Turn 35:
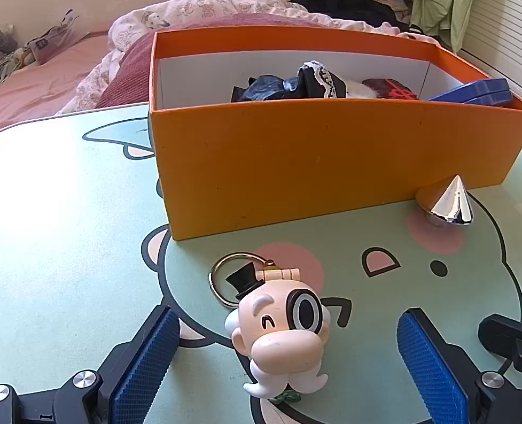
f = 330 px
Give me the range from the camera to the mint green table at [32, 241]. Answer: 147 mm.
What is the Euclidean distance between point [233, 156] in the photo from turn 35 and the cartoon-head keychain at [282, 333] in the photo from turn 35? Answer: 69 mm.
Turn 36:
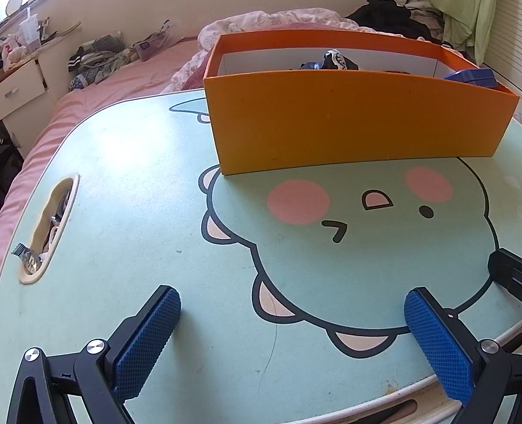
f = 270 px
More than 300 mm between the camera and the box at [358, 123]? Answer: No.
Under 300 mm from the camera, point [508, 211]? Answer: Yes.
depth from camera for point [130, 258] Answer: 136 mm.
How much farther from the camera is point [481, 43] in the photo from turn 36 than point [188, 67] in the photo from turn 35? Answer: 413 mm.
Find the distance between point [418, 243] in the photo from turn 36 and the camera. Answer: 126 mm.
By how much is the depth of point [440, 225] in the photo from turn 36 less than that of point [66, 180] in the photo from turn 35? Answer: 53 mm.
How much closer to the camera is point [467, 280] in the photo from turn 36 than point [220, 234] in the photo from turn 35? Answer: 50 mm.
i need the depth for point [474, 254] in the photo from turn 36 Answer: 115 mm.
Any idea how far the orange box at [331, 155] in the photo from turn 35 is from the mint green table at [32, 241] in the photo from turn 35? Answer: 160 mm.
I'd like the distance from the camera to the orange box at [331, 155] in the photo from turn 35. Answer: 138 mm.
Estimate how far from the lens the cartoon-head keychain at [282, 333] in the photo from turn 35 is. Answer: 86 mm.
